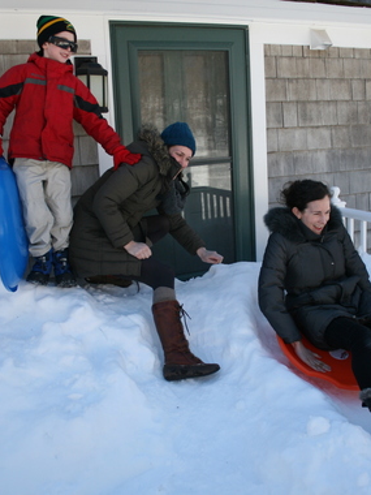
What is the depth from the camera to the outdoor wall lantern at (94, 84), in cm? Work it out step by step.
Opposite edges: (73, 59), (108, 109)
Real size across the line of sight ≈ 39.2 cm
Apparent size = √((108 − 73)² + (109 − 59)²) = 61 px
Focal length ≈ 580 px
Depth = focal length × real size / apparent size = 580 × 39.2 / 61 = 372.7 cm
